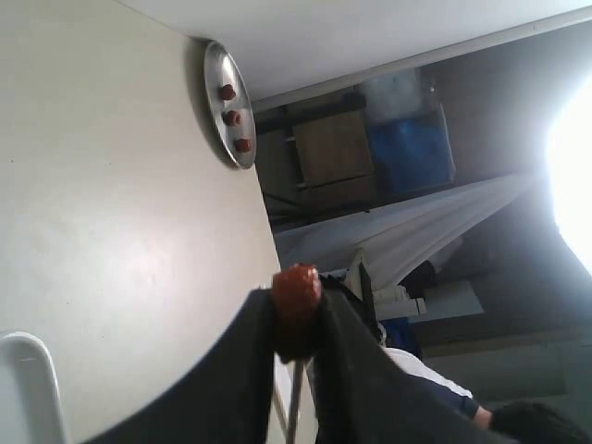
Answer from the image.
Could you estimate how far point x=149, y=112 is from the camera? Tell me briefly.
Around 50.5 cm.

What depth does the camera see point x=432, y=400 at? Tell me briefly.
It's 7.0 cm away.

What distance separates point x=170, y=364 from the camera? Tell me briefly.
Approximately 43.4 cm.

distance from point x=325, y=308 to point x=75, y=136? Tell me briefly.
~34.3 cm

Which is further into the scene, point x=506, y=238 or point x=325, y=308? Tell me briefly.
Looks like point x=506, y=238.

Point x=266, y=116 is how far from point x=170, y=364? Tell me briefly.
It's about 203.6 cm.

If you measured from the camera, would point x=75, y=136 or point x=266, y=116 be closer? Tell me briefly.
Should be point x=75, y=136.

